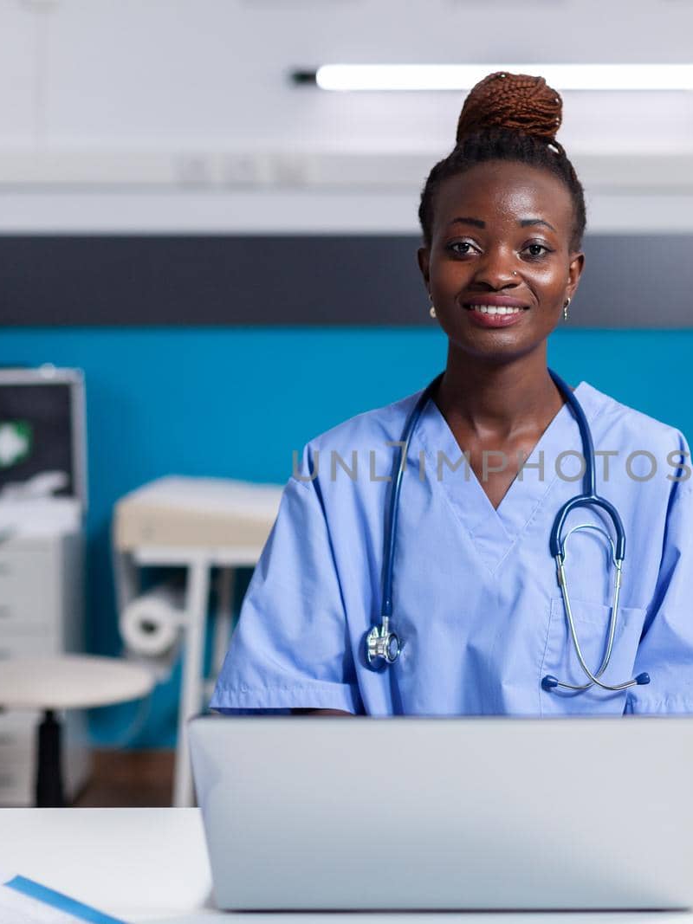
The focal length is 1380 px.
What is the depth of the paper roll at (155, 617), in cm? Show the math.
Edges: (158, 586), (158, 659)
Real size ~ 16.6 cm
Size in pixels = 659 - 586 = 73 px
Distance from the camera = focal length * real size / size in pixels = 1380 * 16.6 / 73 = 313.8 cm
